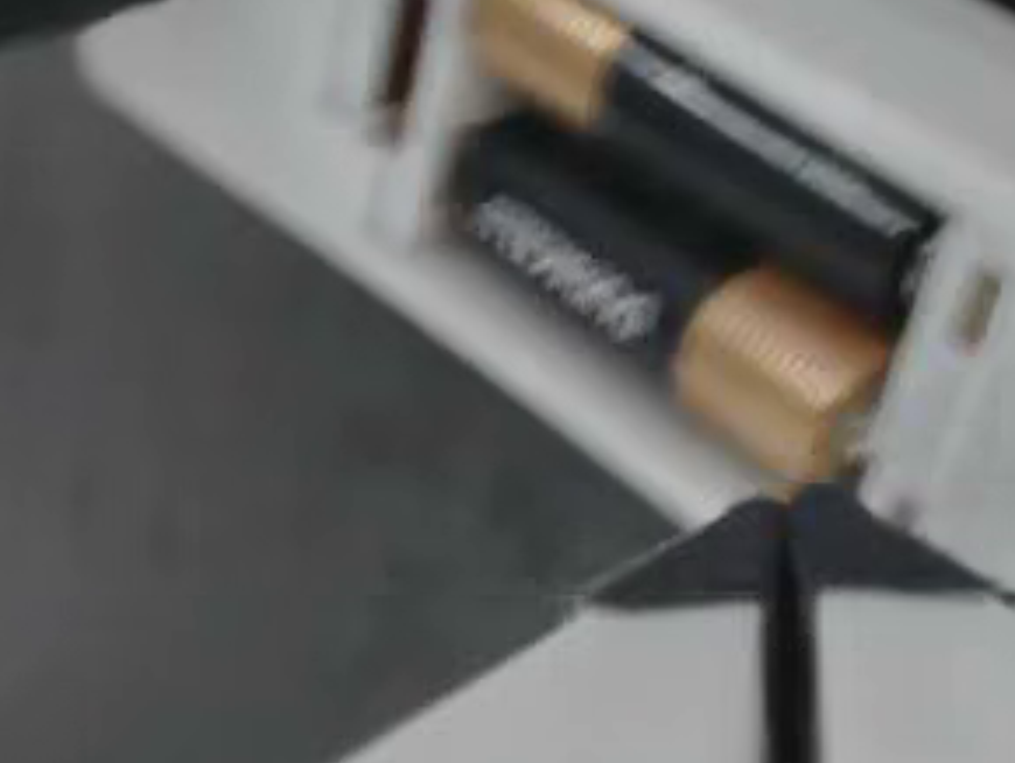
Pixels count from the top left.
From where the picture was taken, the battery @ (670, 285) is about 177 millimeters away.
The battery @ (670, 285) measures 13 millimeters across.
